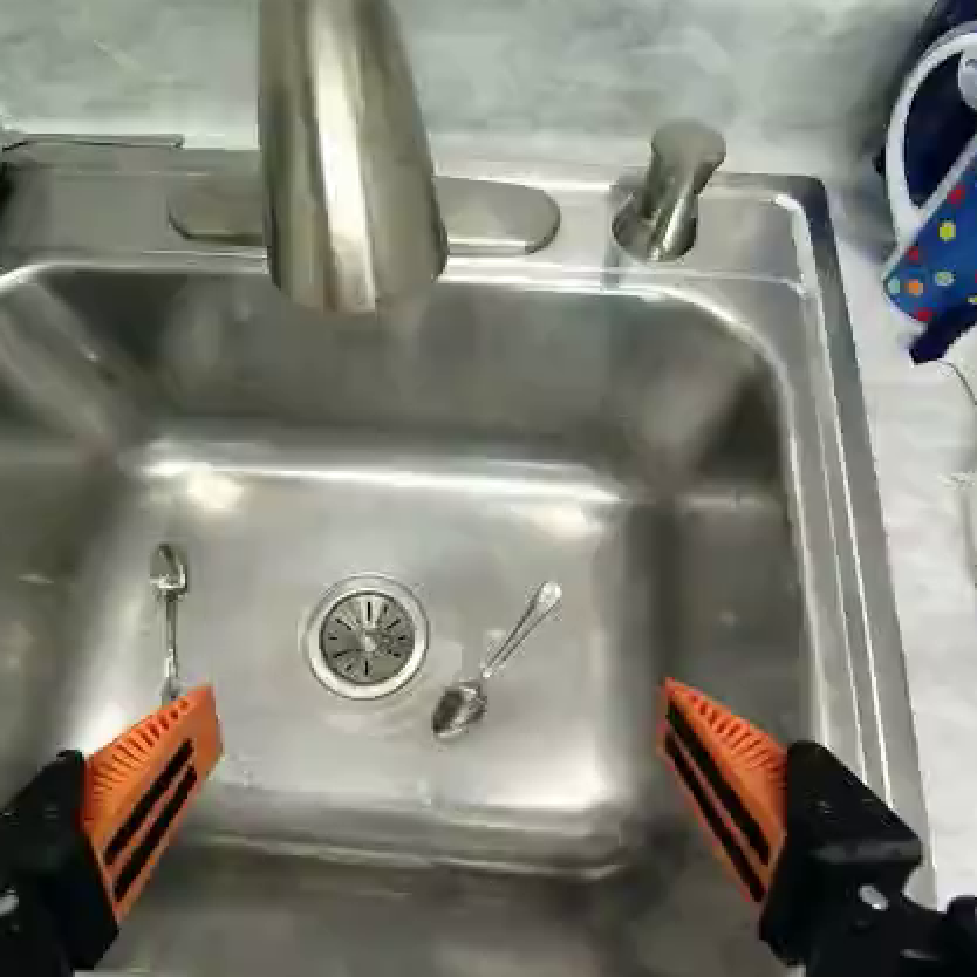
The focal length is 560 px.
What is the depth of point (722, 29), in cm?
32.5
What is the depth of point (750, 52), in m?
0.334
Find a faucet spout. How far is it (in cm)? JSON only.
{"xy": [357, 240], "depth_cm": 14.8}
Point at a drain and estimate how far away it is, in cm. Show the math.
Pixel: (369, 626)
Edge pixels: (305, 638), (427, 638)
Size in pixels = 427 - 305 = 122 px
Physical size ~ 11.1 cm
Distance = focal length * physical size / size in pixels = 560 * 11.1 / 122 = 51.0 cm
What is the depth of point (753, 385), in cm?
35.8
